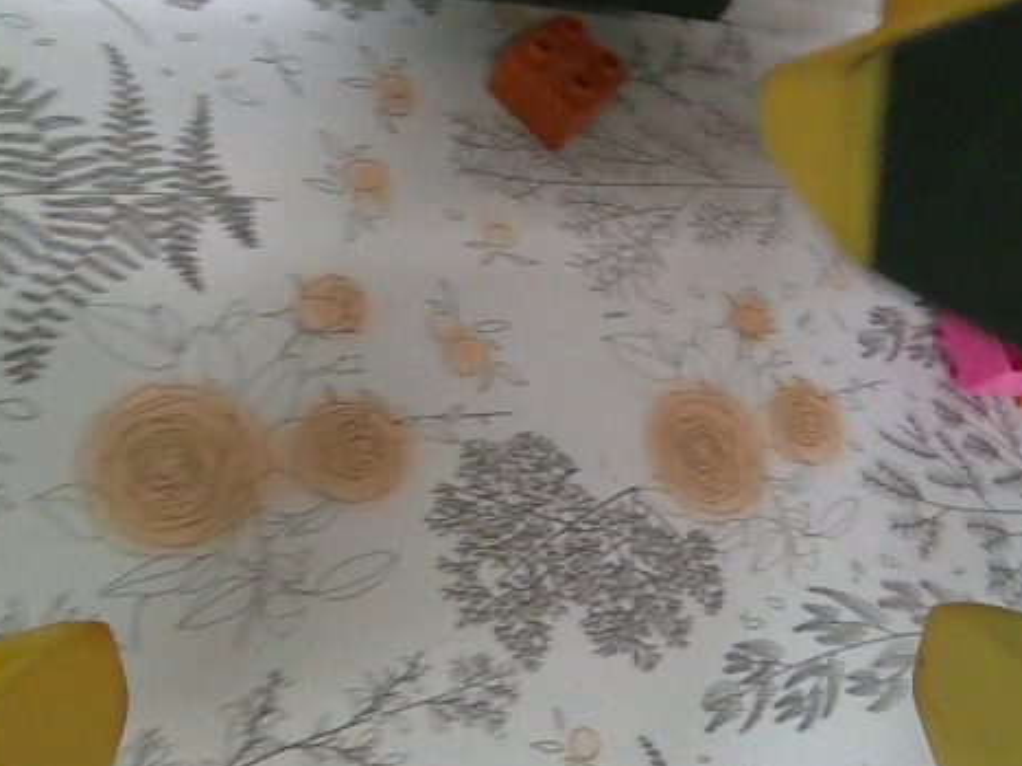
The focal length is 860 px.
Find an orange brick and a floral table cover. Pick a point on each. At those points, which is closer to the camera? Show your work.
Orange brick: at (554, 79), depth: about 26.4 cm
Floral table cover: at (609, 556), depth: about 22.6 cm
Comparison: 22.6 < 26.4
Closer: floral table cover
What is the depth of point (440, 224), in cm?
25.1
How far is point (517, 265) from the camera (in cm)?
25.5
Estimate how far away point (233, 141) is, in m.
0.235
